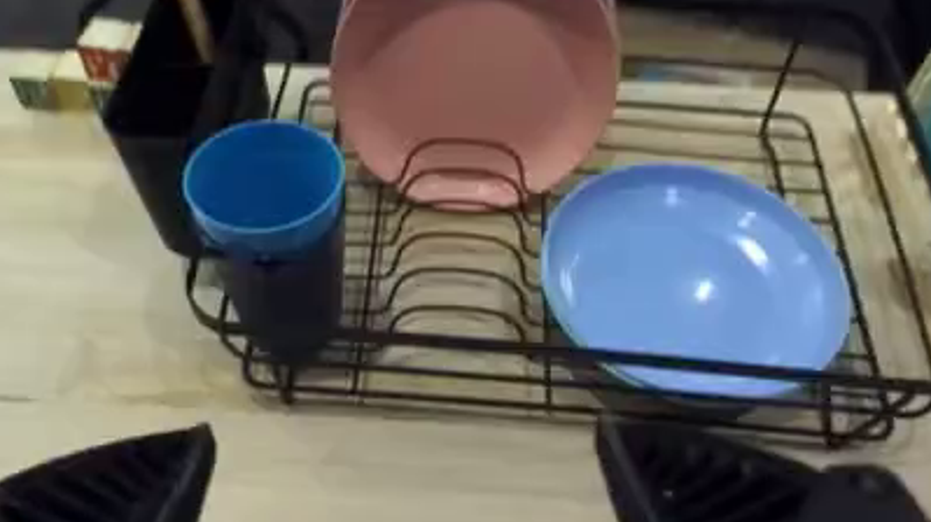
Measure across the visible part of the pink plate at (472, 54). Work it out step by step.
Physical size ≈ 17.7 cm
Opposite edges: (332, 79), (617, 79)
Size in pixels = 617 - 332 = 285 px
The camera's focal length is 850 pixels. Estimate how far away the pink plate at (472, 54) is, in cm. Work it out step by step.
Distance from the camera = focal length × physical size / size in pixels = 850 × 17.7 / 285 = 52.8 cm
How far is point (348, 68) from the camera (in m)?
0.54
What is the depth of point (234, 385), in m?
0.50
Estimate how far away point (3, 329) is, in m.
0.52
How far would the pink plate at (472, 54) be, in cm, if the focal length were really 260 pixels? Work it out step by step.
Distance from the camera = focal length × physical size / size in pixels = 260 × 17.7 / 285 = 16.1 cm
